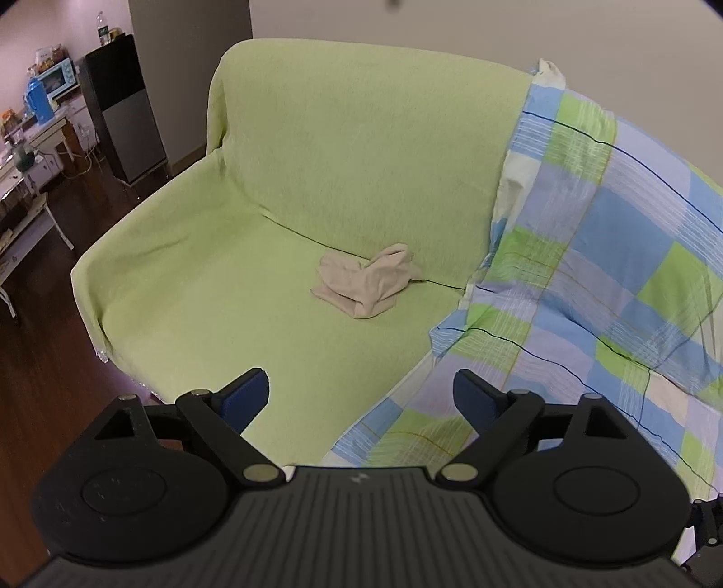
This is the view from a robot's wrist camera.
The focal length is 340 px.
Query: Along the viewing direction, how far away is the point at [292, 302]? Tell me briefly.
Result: The point at [292, 302] is at a depth of 30.7 in.
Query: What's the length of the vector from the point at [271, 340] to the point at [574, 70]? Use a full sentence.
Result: Going straight from the point at [271, 340] to the point at [574, 70] covers 35.3 in.
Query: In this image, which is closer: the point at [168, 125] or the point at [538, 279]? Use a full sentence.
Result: From the camera's viewpoint, the closer of the point at [168, 125] and the point at [538, 279] is the point at [538, 279].
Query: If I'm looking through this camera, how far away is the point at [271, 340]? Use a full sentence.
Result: The camera is separated from the point at [271, 340] by 28.2 in.
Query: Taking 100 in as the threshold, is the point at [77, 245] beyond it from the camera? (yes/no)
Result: No
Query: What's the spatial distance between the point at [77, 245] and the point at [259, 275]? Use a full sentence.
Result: The vector from the point at [77, 245] to the point at [259, 275] has a length of 68.7 in.
